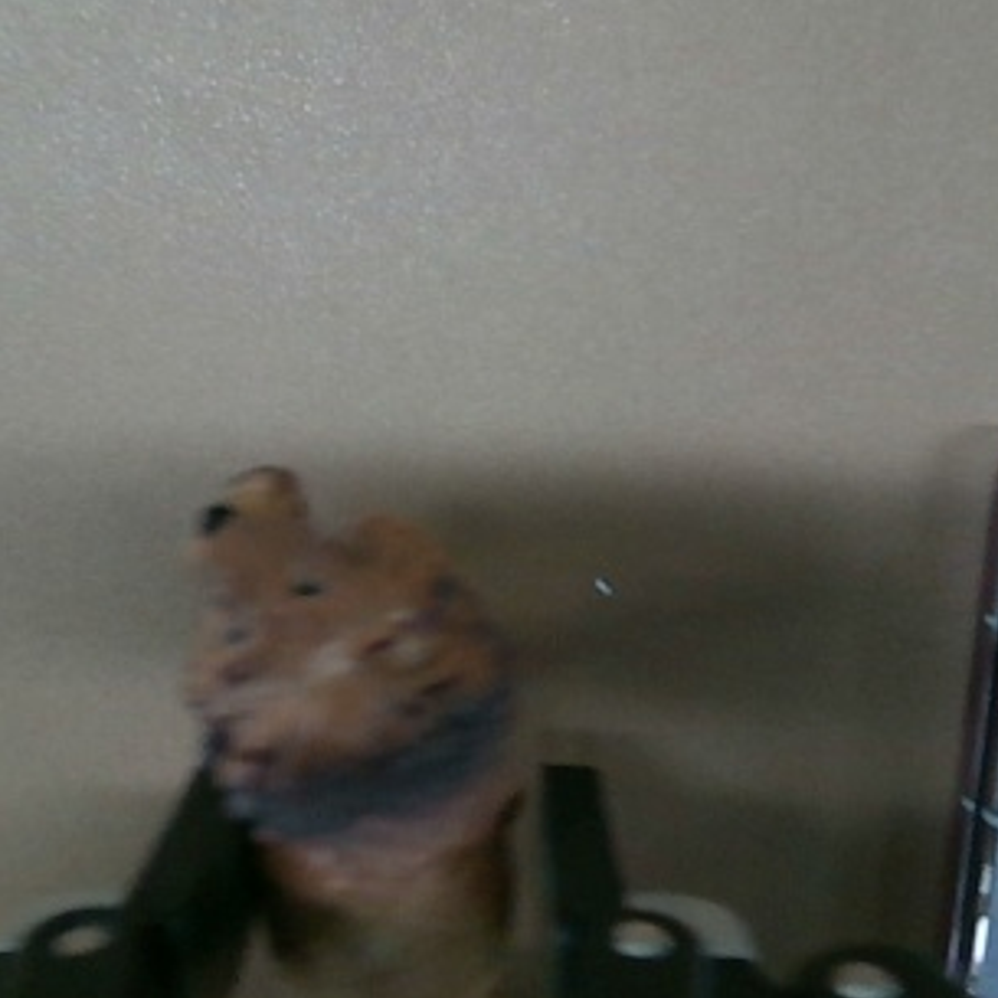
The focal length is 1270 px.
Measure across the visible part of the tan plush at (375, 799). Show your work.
Physical size ~ 3.1 cm
Endpoints: (230, 803), (514, 796)
Apparent size = sqrt((514 - 230)**2 + (803 - 796)**2) = 284 px
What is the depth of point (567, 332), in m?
0.18
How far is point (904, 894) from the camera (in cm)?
18.6
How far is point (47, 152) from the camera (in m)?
0.18
